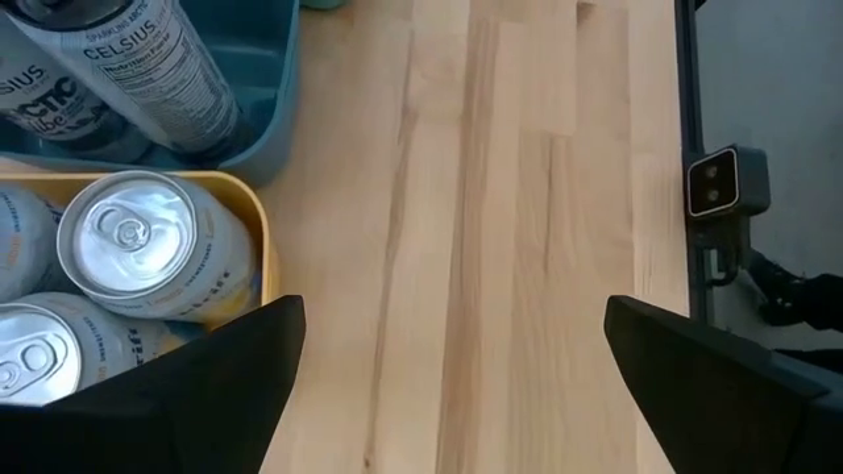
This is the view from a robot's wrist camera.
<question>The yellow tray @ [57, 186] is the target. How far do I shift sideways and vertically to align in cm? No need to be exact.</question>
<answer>Correction is 20 cm to the left and 1 cm up.</answer>
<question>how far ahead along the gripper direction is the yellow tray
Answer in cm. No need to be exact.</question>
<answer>Still 12 cm.</answer>
